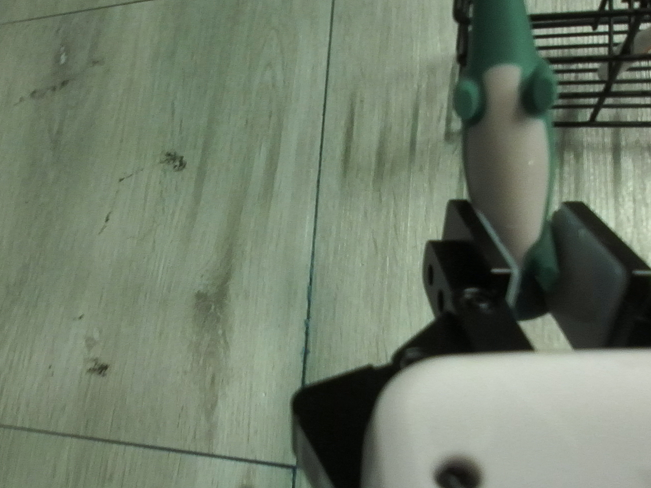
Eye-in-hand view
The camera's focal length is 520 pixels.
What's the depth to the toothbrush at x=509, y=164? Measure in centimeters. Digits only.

14.4

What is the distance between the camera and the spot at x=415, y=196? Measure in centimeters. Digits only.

29.0

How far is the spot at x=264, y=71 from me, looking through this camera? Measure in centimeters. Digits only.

33.8

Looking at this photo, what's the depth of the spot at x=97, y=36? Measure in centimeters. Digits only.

38.9

